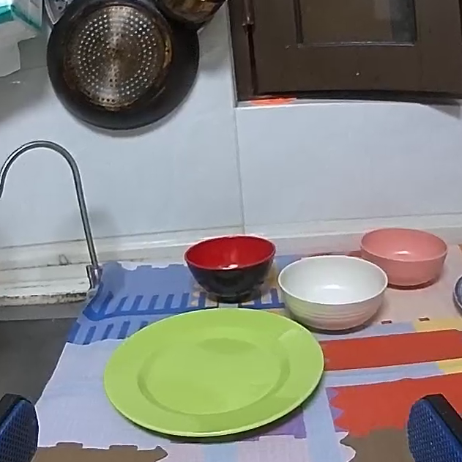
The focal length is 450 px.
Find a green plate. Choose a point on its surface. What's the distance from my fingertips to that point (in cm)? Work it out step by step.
Where the fingertips would meet: pixel (222, 385), depth ≈ 13.1 cm
Green plate: pixel (214, 373), depth ≈ 42.8 cm
Forward = object depth - fingertip depth = 42.8 - 13.1 = 29.7 cm
Right of the fingertips ≈ -0.8 cm
Down from the fingertips ≈ 6.7 cm
Straight-line distance = √(forward² + right² + down²) = √(29.7² + (-0.8)² + 6.7²) = 30.5 cm
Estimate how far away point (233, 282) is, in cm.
52.4
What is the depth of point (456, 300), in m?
0.52
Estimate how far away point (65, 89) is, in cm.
56.5
